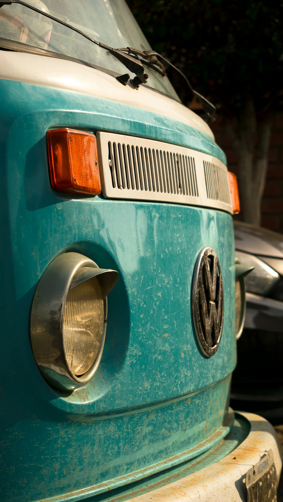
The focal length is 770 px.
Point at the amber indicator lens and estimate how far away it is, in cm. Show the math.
Pixel: (73, 162)
Endpoints: (62, 129), (85, 193)
Apparent size = √((85 - 62)² + (193 - 129)²) = 68 px
True size ≈ 10.4 cm
Distance = focal length × true size / apparent size = 770 × 10.4 / 68 = 117.8 cm
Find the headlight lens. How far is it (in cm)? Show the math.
Pixel: (70, 319)
Endpoints: (62, 390), (78, 253)
Apparent size = √((78 - 62)² + (390 - 253)²) = 138 px
True size ≈ 20.5 cm
Distance = focal length × true size / apparent size = 770 × 20.5 / 138 = 114.4 cm
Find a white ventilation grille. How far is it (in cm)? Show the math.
Pixel: (161, 173)
Endpoints: (98, 157), (228, 189)
Apparent size = √((228 - 98)² + (189 - 157)²) = 134 px
True size ≈ 22.9 cm
Distance = focal length × true size / apparent size = 770 × 22.9 / 134 = 131.6 cm
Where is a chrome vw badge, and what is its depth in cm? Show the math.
Pixel: (208, 301)
Endpoints: (207, 247), (209, 356)
Apparent size = √((209 - 207)² + (356 - 247)²) = 109 px
True size ≈ 20.1 cm
Distance = focal length × true size / apparent size = 770 × 20.1 / 109 = 142.0 cm
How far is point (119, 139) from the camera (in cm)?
125.8
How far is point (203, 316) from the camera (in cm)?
140.8
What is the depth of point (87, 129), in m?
1.22
